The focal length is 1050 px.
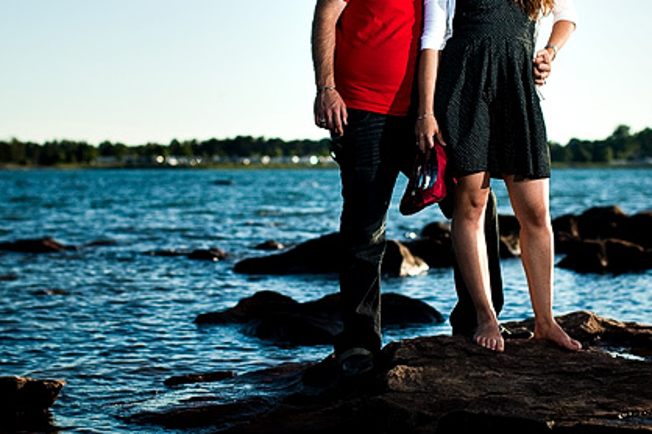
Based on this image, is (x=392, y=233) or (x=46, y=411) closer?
(x=46, y=411)

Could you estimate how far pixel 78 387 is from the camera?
790 cm

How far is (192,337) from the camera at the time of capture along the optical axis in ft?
34.5

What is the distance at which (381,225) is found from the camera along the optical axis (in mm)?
6159

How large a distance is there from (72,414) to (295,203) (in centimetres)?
5441

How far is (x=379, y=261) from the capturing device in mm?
6262

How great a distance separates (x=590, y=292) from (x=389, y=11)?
10.9m

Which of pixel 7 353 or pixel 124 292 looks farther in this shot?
pixel 124 292

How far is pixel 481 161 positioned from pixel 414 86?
0.60 m

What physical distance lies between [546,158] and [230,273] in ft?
44.5

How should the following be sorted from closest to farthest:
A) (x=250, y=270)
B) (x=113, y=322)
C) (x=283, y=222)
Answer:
(x=113, y=322) < (x=250, y=270) < (x=283, y=222)

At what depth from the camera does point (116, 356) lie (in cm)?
936

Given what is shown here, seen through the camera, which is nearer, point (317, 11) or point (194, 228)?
point (317, 11)

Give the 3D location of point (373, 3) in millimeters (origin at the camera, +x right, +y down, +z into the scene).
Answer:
(268, -1198, 5868)

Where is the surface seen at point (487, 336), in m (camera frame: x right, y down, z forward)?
(0.92, 0.68, 6.03)

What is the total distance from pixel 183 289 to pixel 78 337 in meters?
5.35

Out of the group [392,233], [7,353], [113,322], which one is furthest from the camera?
[392,233]

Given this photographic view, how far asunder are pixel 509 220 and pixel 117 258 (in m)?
9.20

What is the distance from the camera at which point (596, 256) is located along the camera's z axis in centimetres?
2025

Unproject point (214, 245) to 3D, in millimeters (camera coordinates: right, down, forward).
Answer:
(-2888, 741, 27279)

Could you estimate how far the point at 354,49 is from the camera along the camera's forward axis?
5910 millimetres

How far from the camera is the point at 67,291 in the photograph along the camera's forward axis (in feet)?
49.8

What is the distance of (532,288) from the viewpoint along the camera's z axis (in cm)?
620
